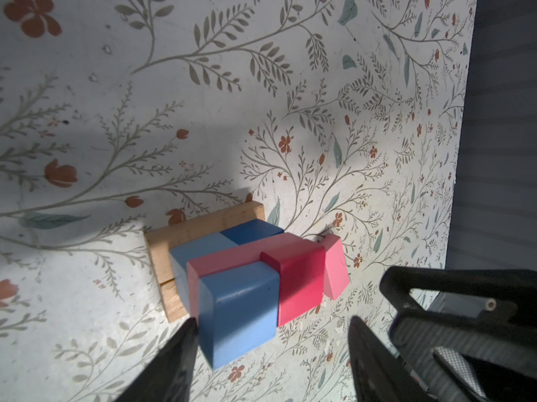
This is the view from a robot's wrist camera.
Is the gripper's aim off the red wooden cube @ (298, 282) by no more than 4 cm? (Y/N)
Y
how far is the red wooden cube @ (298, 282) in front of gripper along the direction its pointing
1.6 cm
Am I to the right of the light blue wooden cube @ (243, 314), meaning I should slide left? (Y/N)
Y
